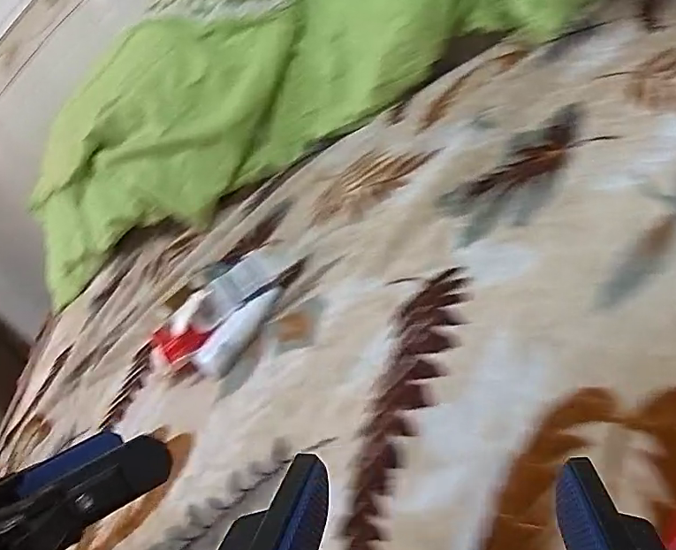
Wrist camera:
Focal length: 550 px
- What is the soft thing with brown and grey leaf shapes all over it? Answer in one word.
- Blanket
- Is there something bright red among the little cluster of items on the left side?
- Yes, there is.
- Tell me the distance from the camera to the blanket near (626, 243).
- It's 283 millimeters away.
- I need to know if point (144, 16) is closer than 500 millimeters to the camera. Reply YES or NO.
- NO.
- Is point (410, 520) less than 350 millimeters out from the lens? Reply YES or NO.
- YES.
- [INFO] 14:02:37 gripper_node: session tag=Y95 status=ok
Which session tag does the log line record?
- The tag is Y95.
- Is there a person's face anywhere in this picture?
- No, there is no face in view.
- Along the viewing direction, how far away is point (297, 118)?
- It's 770 millimeters away.
